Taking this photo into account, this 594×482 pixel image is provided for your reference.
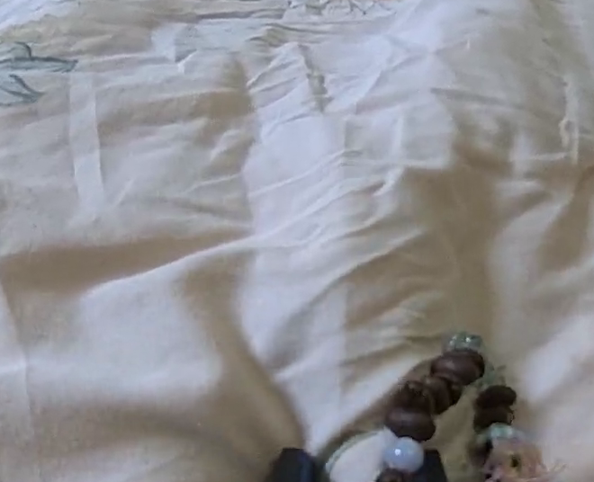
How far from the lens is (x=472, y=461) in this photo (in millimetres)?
112

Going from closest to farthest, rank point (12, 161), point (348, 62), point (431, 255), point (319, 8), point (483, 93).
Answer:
point (431, 255)
point (12, 161)
point (483, 93)
point (348, 62)
point (319, 8)

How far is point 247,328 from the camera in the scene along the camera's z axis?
11.6 cm

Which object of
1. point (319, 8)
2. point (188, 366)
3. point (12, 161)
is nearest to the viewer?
point (188, 366)

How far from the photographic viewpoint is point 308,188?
5.76 inches

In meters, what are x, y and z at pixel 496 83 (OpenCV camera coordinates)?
(0.071, -0.060, 0.189)

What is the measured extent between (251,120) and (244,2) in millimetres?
118

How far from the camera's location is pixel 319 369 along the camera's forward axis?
109 mm

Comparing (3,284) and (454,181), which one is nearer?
(3,284)

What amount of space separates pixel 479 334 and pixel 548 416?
0.028 m

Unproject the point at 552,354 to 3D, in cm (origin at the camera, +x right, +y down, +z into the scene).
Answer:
(6.9, 3.0, 13.6)

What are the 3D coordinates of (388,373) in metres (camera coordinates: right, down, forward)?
(0.019, 0.027, 0.110)

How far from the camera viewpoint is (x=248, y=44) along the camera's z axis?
224 mm

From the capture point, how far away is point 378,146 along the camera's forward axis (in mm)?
155

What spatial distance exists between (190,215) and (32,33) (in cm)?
13.3

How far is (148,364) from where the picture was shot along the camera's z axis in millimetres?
111

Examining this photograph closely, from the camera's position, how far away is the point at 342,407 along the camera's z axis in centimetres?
10.4

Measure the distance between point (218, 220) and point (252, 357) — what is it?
0.046 meters

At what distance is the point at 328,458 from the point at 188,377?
0.106 ft

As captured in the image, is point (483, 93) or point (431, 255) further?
point (483, 93)

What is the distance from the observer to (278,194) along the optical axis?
148 millimetres

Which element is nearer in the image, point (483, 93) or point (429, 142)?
point (429, 142)

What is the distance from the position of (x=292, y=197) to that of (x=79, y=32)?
0.138 m
